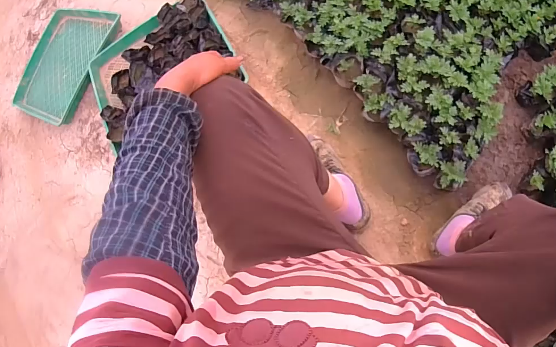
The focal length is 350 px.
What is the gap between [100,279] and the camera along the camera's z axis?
245 mm

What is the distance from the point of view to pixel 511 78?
785 mm

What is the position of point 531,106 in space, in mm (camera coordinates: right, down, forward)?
(632, -204, 722)

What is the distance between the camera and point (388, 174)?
803 millimetres

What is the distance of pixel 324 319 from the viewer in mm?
233

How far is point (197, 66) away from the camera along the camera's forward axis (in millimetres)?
458

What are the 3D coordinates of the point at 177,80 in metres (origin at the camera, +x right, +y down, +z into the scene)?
(-0.131, -0.122, 0.431)

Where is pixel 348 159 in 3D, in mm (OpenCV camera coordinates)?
(162, -35, 811)

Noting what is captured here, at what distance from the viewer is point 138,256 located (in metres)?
0.265

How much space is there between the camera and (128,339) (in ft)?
0.650

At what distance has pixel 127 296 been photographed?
0.232 m

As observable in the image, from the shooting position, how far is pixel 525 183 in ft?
2.197

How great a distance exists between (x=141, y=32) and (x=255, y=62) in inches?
15.66
